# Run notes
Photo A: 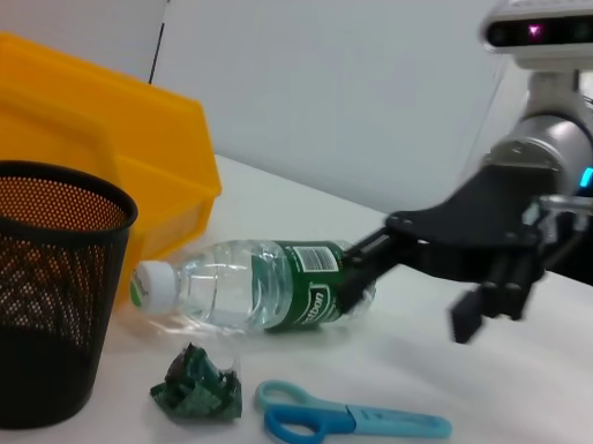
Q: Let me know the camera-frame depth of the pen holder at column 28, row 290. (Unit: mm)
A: About 303mm.
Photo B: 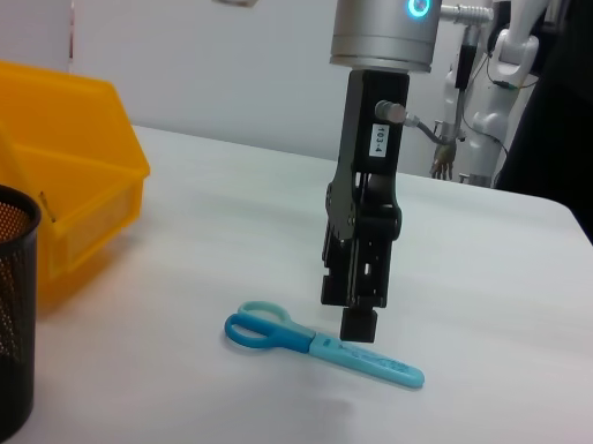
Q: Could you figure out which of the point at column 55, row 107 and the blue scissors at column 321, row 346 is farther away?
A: It would be the point at column 55, row 107.
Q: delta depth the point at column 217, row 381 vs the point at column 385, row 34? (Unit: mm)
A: The point at column 217, row 381 is farther by 69mm.
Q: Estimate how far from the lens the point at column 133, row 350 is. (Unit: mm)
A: It's 411mm away.
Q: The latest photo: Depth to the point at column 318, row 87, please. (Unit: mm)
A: Looks like 831mm.
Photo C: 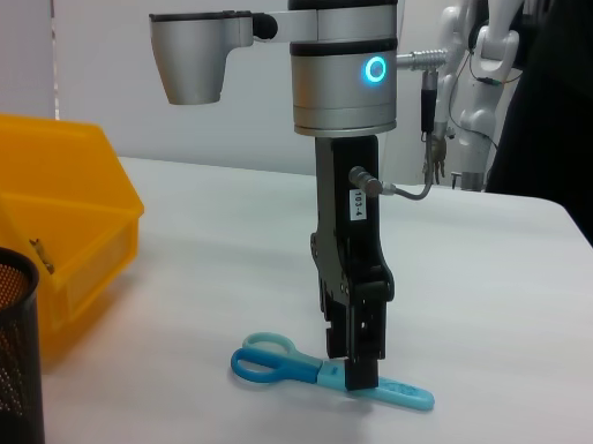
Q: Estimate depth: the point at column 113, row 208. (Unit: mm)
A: I'd estimate 521mm.
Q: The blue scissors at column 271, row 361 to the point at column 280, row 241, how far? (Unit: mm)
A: Best guess: 210mm.
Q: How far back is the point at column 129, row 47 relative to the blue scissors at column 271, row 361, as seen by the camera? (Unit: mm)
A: The point at column 129, row 47 is farther by 377mm.
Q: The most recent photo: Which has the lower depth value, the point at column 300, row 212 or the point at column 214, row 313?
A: Looks like the point at column 214, row 313.
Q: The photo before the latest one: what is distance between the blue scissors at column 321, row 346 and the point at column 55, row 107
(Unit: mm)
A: Roughly 264mm in a straight line.
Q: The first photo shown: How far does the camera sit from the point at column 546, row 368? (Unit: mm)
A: Its depth is about 570mm.
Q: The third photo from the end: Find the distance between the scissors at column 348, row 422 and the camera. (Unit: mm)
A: Roughly 400mm.
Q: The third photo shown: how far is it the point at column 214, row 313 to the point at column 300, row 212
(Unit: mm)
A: It comes to 230mm.
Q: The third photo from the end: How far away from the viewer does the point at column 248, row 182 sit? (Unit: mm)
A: 803mm.
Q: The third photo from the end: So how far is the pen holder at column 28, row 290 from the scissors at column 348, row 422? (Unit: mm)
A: ~194mm
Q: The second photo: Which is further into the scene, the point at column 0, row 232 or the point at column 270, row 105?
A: I think the point at column 270, row 105.
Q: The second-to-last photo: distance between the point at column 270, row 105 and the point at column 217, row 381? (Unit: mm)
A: Around 505mm, point to point.
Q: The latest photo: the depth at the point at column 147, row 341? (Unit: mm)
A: 465mm or so.
